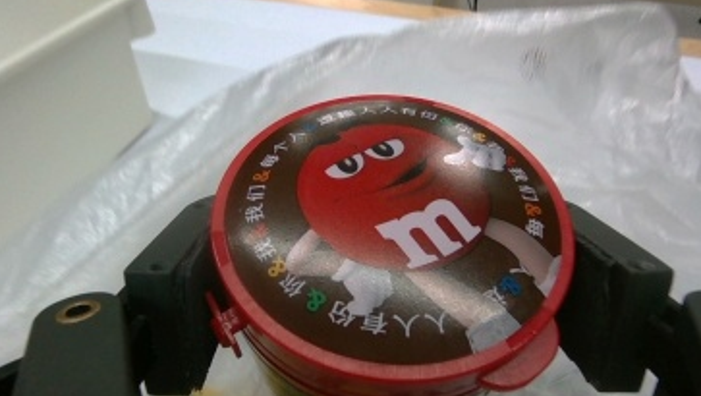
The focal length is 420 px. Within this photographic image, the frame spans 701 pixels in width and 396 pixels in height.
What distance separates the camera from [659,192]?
0.215 m

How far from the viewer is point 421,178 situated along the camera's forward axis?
0.279 ft

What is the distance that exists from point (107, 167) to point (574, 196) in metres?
0.262

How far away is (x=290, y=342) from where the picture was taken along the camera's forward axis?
0.203 ft

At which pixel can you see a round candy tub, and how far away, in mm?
(391, 226), 76 mm

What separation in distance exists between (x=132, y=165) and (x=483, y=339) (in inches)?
9.56

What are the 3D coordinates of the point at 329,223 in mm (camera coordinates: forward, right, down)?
(78, -4, 5)

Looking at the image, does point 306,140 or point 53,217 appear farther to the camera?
point 53,217

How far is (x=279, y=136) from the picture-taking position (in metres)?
0.094

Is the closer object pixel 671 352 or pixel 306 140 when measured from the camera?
pixel 671 352

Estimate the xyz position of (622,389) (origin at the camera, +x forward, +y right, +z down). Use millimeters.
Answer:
(73, 48, 34)

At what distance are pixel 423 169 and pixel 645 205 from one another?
0.184m

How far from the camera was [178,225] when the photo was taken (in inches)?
3.24

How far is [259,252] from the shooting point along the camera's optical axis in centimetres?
7.3

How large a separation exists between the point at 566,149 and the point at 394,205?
0.674ft

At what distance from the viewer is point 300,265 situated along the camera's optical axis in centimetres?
7.1

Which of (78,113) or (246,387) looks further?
(78,113)

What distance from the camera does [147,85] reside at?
31.3 cm
